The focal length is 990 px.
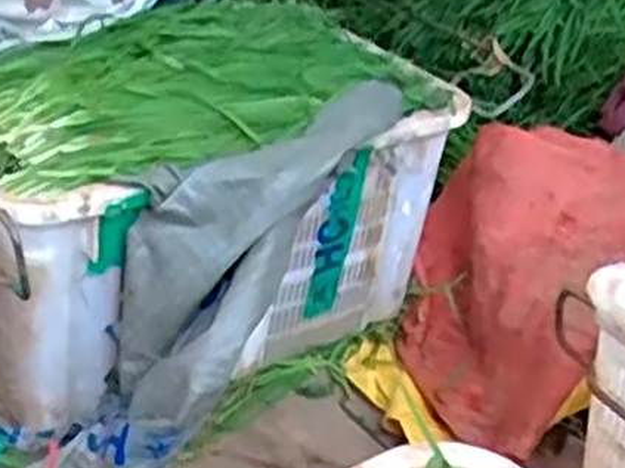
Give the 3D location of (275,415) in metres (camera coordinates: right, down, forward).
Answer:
(-0.051, 0.251, 1.373)

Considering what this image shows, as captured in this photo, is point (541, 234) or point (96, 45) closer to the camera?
point (96, 45)

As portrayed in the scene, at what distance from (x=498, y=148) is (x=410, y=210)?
16.10 inches

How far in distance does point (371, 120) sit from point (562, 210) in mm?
532

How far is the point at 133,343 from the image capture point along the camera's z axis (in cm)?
113.7

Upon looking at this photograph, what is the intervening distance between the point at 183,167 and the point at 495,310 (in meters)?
0.58

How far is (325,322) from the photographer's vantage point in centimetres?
148.1

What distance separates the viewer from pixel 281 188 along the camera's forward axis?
110.3 cm

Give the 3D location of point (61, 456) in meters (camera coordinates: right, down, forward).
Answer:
(-0.276, 0.245, 1.083)

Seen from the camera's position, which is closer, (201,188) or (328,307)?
(201,188)

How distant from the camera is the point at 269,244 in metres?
1.09

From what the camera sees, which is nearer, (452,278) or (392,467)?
(392,467)

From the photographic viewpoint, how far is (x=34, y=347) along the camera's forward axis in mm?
1154

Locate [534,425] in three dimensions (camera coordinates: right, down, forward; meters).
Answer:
(0.273, 0.237, 1.241)

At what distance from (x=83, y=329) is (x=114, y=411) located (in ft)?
0.35

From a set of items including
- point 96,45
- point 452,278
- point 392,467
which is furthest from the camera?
point 452,278

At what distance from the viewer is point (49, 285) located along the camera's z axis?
3.648ft

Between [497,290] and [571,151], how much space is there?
0.38m

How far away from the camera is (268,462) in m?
1.27

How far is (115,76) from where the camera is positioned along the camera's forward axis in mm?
1252

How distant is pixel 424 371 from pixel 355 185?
12.42 inches

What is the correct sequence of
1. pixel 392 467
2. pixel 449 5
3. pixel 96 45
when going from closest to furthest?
pixel 392 467
pixel 96 45
pixel 449 5

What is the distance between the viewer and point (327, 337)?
149.6 cm
